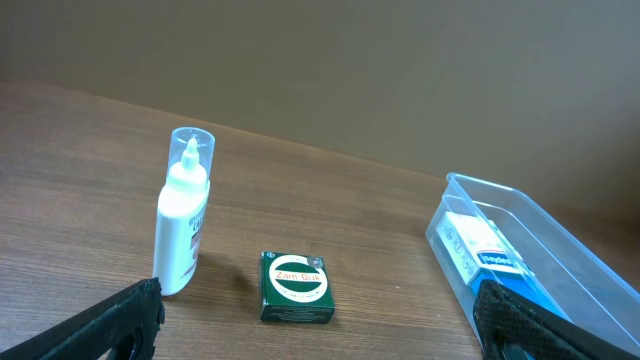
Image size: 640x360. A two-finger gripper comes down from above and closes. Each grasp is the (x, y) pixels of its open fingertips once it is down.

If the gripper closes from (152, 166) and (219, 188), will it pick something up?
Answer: Yes

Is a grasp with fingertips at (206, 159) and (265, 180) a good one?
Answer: No

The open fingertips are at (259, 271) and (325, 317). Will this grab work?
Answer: No

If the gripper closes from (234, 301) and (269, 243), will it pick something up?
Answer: No

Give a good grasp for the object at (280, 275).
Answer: [[249, 308], [337, 318]]

